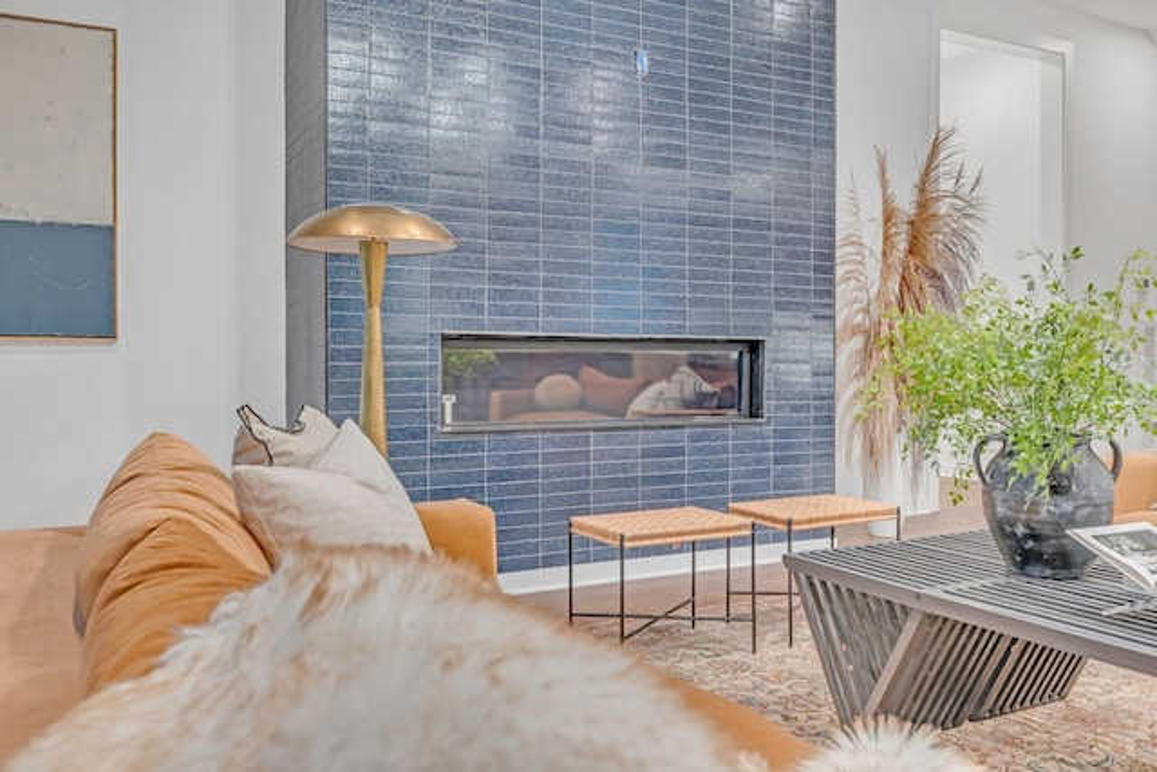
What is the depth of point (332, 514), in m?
1.632
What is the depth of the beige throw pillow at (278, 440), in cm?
201.2
